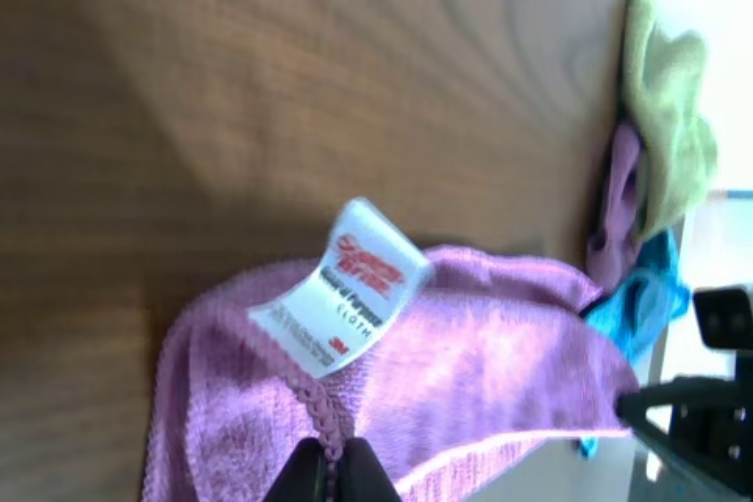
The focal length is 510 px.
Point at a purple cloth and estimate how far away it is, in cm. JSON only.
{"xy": [614, 244], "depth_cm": 41.9}
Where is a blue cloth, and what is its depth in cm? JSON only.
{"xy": [645, 304], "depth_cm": 49.0}
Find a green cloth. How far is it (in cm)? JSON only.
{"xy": [663, 60], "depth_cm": 43.3}
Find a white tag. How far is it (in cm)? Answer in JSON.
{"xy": [330, 318], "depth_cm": 11.5}
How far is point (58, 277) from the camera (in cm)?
9.9
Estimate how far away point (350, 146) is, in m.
0.163
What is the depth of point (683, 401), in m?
0.291
